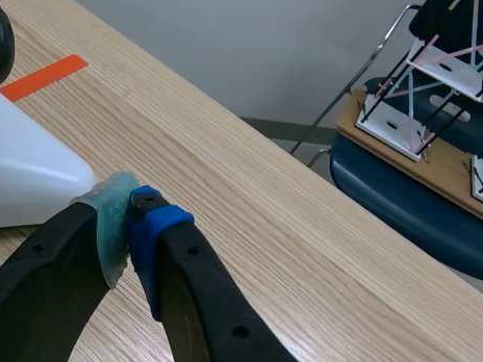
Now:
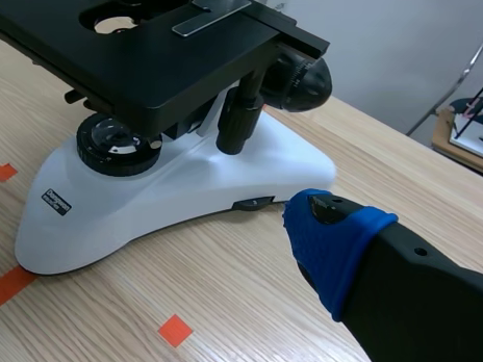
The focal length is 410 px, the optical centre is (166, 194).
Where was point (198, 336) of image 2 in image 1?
out of view
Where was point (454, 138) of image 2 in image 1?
[360, 122]
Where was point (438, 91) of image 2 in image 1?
[357, 67]
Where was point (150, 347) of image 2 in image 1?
out of view
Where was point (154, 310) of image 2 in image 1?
out of view
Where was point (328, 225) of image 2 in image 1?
on the gripper
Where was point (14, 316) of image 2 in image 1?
out of view
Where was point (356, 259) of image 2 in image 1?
on the gripper
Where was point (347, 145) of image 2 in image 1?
[160, 136]
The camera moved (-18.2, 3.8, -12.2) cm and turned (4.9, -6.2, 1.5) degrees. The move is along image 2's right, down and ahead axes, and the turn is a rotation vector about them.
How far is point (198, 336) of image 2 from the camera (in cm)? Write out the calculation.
Same point in image 1: out of view, so can't triangulate
Depth ≈ 30.4 cm
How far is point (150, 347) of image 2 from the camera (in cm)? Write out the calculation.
Same point in image 1: out of view, so can't triangulate
Depth ≈ 29.3 cm
